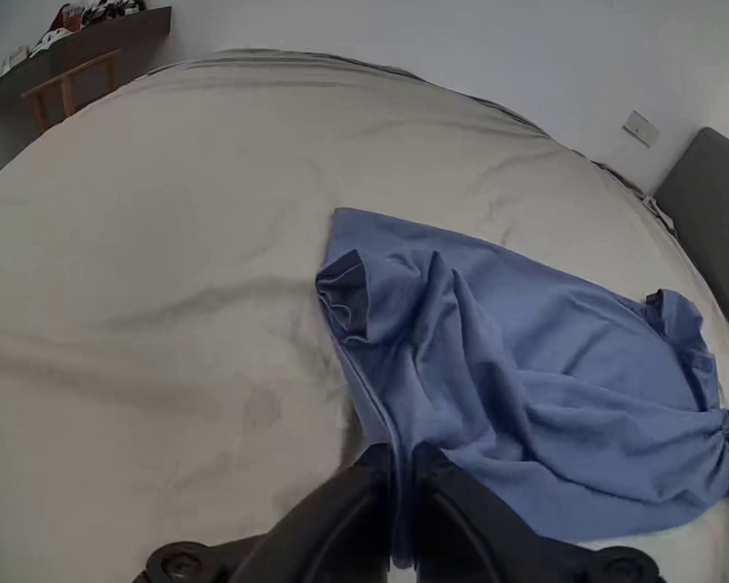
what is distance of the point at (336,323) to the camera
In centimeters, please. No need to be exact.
21 centimeters
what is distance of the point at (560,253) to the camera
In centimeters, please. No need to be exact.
35 centimeters
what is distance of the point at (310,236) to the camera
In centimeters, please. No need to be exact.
27 centimeters
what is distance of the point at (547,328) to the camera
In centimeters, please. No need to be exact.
25 centimeters
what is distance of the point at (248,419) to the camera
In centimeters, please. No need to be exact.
16 centimeters
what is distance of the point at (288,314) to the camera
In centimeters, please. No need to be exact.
21 centimeters
